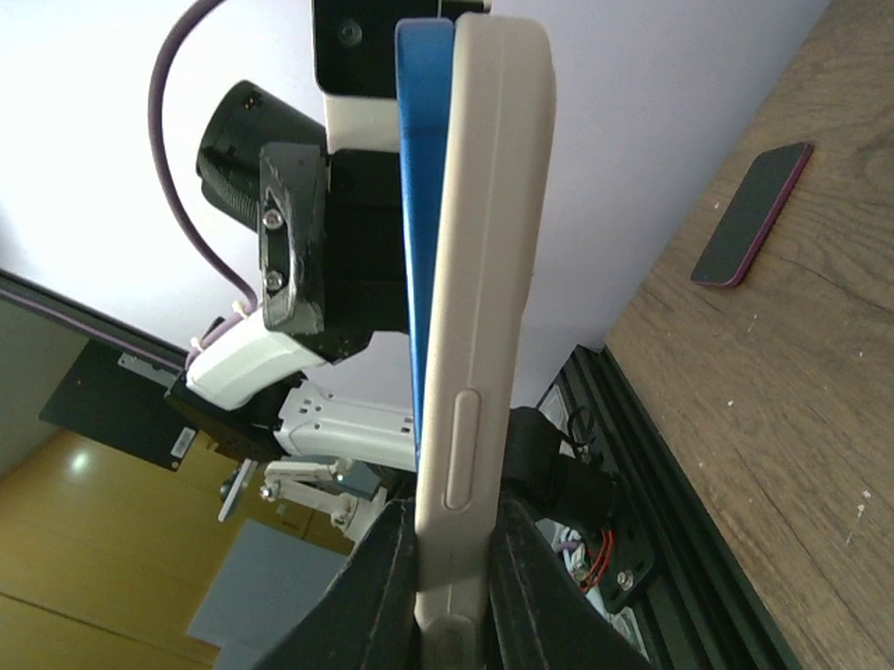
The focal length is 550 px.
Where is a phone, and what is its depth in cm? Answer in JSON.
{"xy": [771, 177], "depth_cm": 50.6}
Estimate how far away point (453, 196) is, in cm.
6.3
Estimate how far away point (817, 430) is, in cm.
35.0
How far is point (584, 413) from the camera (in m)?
0.664
